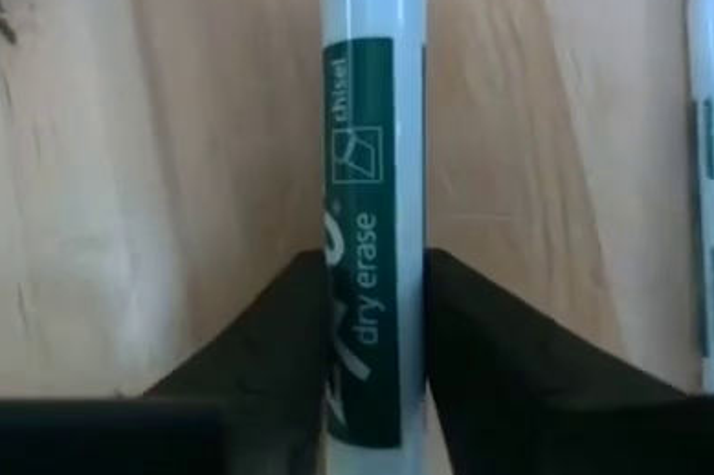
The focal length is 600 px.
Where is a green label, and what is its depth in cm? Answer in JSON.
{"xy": [373, 118], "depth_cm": 8.6}
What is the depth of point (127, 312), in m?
0.09
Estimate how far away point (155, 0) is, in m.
0.09
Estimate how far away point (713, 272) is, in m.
0.10
